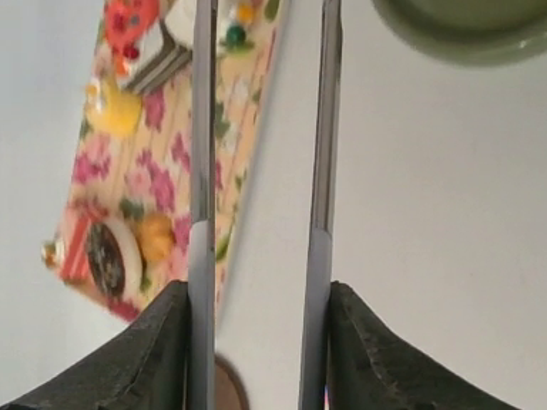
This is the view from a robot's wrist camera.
Of the point at x=146, y=77 and the point at x=321, y=2, the one sitting further away is the point at x=146, y=77.
The estimated depth of the point at x=487, y=377 from the camera is 34 cm.
The point at x=536, y=41 lies at a distance from the point at x=522, y=84 of about 2 cm.
